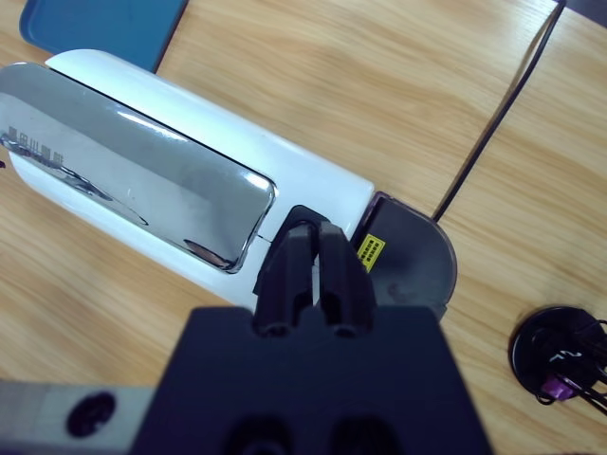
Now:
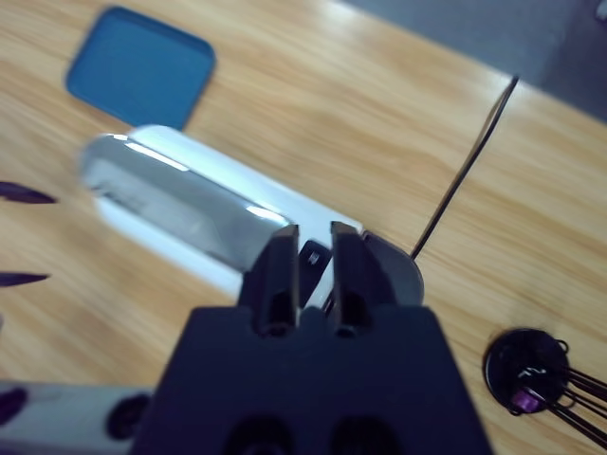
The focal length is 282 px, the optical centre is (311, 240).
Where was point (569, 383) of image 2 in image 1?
[605, 367]
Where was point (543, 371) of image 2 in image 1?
[579, 354]
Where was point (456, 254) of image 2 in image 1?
[484, 221]
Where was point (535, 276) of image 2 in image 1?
[577, 245]
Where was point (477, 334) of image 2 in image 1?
[504, 313]
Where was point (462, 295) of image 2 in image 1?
[489, 269]
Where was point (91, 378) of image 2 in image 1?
[75, 362]
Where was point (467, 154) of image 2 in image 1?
[502, 95]
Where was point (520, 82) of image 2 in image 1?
[568, 6]
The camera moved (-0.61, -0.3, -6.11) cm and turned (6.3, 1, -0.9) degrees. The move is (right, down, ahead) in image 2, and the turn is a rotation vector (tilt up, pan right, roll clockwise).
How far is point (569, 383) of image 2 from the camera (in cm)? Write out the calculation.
In image 1: (605, 367)
Lens distortion: too large to triangulate
Estimated depth ≈ 36.5 cm
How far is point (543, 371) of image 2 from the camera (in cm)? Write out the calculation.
In image 1: (579, 354)
Lens distortion: too large to triangulate
Estimated depth ≈ 36.0 cm
